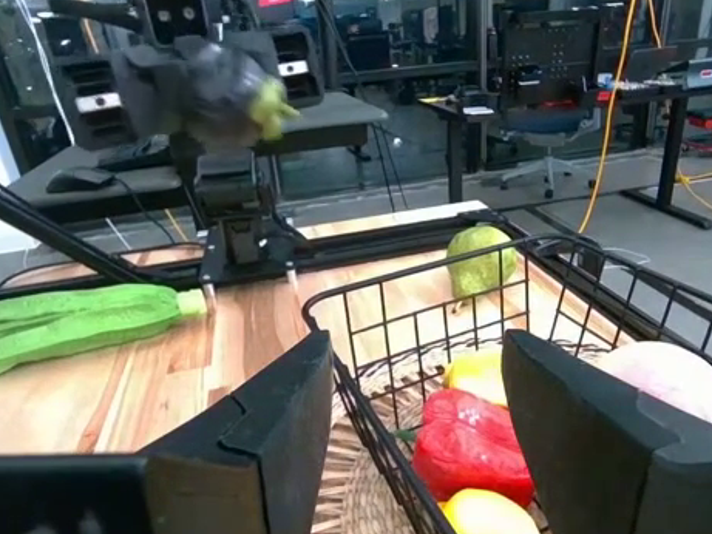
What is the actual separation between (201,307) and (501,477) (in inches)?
15.30

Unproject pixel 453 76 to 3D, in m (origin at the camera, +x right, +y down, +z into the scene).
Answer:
(0.696, -1.357, 3.510)

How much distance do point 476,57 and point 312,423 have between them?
3.85 metres

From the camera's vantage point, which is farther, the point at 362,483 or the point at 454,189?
the point at 454,189

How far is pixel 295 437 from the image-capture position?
0.244 ft

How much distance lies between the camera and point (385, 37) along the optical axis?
3413 millimetres

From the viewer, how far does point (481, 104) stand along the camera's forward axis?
239.9cm

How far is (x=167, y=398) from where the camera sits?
1.494 feet

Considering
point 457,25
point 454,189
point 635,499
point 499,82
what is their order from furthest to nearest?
point 457,25 → point 454,189 → point 499,82 → point 635,499

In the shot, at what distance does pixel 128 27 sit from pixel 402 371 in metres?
0.35

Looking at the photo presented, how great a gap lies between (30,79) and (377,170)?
2.32 metres

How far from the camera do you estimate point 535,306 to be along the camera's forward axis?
1.742 ft

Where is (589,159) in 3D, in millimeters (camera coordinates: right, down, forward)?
(1733, -797, 3617)

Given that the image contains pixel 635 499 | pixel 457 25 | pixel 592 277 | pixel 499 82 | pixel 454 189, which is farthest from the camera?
pixel 457 25

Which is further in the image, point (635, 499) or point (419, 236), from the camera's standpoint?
point (419, 236)

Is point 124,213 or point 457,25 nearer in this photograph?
point 124,213

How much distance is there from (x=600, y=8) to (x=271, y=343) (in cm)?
226.8

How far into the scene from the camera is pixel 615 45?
2.23 m

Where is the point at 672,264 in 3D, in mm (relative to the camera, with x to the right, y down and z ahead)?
(1500, -11, 2288)

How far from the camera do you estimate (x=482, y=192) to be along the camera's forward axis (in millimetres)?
3471

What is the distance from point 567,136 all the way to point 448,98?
3.669 ft

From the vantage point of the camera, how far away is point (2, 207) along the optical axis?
0.58 metres

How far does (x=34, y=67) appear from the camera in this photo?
126.08 inches
